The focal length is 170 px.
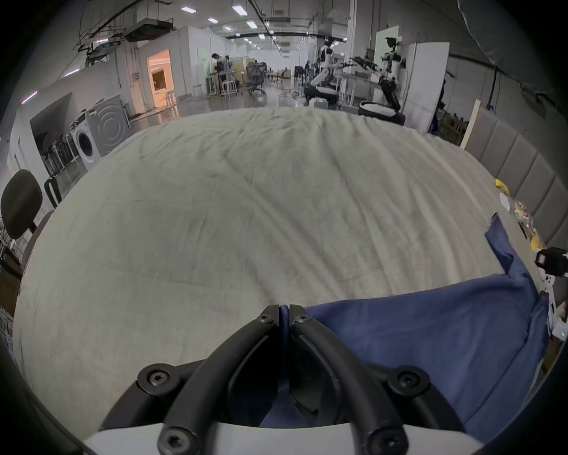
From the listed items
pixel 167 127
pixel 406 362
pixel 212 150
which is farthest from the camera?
pixel 167 127

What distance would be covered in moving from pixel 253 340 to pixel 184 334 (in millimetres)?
95

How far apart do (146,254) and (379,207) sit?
1.030 feet

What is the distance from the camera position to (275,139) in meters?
0.367

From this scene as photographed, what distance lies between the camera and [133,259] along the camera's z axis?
161mm

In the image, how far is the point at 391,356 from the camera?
0.102 metres

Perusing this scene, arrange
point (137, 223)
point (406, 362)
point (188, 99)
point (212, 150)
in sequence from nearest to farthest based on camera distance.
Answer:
1. point (406, 362)
2. point (137, 223)
3. point (212, 150)
4. point (188, 99)

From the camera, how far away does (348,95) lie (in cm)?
311.9

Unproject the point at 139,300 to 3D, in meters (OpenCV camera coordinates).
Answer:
(-0.150, 0.075, 0.131)

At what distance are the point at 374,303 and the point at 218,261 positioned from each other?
0.506ft

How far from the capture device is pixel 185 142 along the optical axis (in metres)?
0.385

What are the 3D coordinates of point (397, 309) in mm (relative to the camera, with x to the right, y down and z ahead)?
(106, 75, 129)

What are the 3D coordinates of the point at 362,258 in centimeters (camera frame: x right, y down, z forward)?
(8.3, 3.3, 17.2)

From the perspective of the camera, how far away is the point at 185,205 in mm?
221

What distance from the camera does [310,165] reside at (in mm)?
290

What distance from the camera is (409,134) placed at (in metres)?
0.541

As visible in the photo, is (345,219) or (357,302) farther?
(345,219)

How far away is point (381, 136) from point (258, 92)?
4865 millimetres

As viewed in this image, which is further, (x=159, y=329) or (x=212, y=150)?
(x=212, y=150)

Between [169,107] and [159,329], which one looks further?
[169,107]

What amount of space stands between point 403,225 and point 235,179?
25.4cm

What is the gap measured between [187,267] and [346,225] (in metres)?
0.184

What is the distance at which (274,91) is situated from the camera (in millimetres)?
4022
